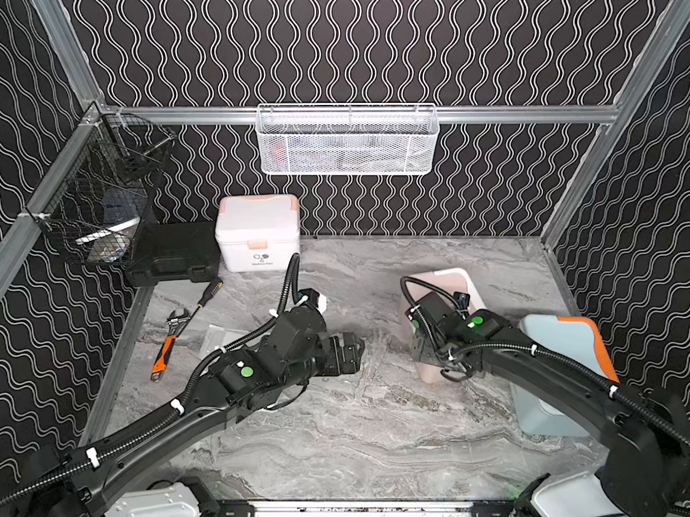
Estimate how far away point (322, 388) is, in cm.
93.7
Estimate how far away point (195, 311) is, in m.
1.061
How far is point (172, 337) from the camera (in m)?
1.008
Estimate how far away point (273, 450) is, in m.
0.853
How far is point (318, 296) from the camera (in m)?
0.705
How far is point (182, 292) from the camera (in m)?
1.101
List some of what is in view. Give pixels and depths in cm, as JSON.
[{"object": "black plastic tool case", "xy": [159, 255], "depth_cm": 110.6}]
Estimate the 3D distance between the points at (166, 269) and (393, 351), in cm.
63.4
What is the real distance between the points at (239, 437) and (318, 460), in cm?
17.4
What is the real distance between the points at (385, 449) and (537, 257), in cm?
72.6
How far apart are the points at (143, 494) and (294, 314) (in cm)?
32.5
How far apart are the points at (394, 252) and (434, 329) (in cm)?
57.4
